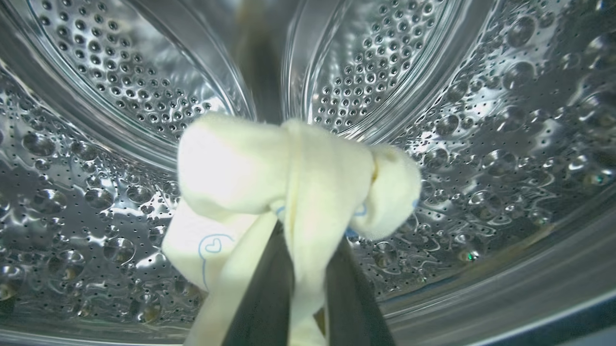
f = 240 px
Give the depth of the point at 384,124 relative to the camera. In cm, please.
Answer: 34.3cm.
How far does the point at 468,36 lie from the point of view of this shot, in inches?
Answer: 10.5in.
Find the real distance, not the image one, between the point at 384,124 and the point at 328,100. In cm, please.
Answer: 9.1cm.
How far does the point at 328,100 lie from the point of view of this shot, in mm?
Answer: 324mm.
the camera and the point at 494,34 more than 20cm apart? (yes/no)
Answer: Yes.
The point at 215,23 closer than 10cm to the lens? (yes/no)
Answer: No.
